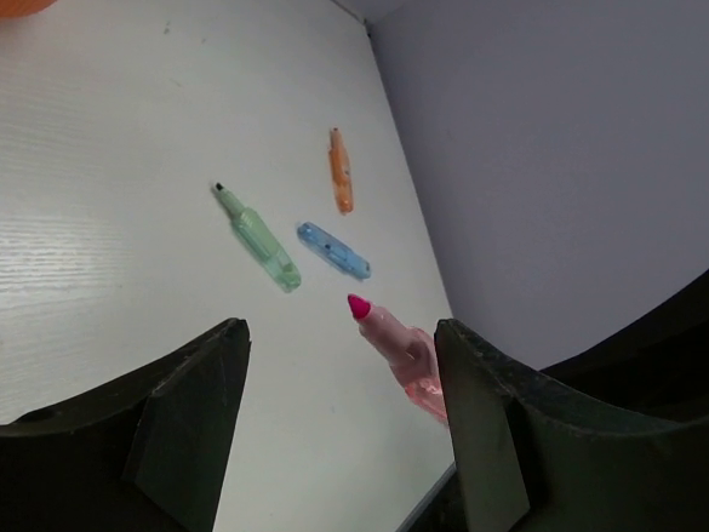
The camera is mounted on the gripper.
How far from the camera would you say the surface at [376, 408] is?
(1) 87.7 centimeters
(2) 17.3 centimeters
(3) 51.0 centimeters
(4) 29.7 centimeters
(3) 51.0 centimeters
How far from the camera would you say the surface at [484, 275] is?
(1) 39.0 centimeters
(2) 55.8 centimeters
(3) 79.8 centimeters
(3) 79.8 centimeters
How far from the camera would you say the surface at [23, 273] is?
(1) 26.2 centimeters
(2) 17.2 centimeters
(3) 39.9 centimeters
(1) 26.2 centimeters
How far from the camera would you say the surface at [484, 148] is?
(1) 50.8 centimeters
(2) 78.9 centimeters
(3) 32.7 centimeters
(2) 78.9 centimeters
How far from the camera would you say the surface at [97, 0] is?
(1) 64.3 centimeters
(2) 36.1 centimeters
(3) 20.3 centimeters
(2) 36.1 centimeters
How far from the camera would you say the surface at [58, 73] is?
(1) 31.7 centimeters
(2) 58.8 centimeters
(1) 31.7 centimeters
